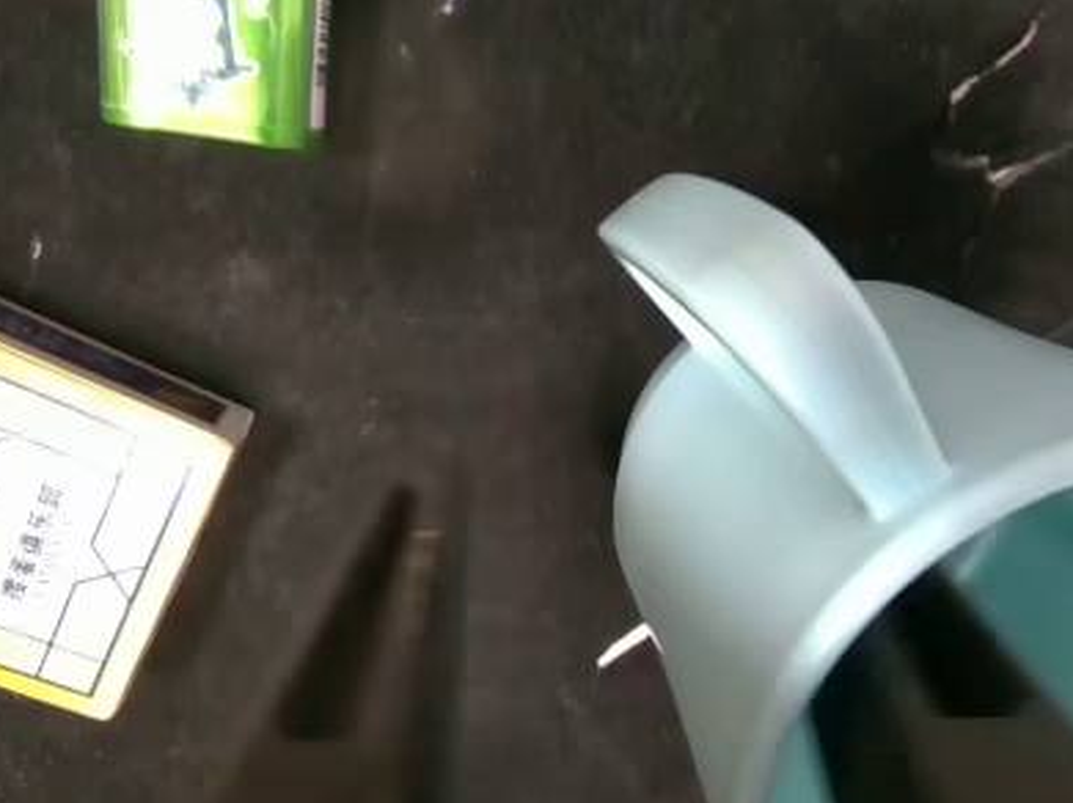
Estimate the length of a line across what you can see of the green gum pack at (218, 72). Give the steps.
Real span ≈ 3.1 cm
Endpoints: (100, 72), (326, 72)
Span in the image = 326 − 100 = 226 px
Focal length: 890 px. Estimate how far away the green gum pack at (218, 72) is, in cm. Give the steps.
Depth = focal length × real span / span in the image = 890 × 3.1 / 226 = 12.2 cm
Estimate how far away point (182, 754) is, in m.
0.18
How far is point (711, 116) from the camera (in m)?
0.15
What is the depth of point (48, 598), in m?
0.15
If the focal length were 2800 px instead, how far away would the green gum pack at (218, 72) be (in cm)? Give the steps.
Depth = focal length × real span / span in the image = 2800 × 3.1 / 226 = 38.4 cm
